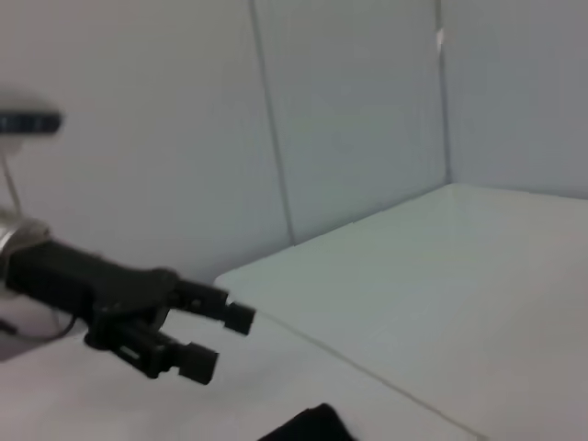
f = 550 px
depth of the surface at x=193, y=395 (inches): 23
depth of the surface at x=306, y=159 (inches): 39
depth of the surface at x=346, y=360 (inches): 24
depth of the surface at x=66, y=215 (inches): 31
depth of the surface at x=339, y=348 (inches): 25
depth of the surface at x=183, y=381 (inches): 24
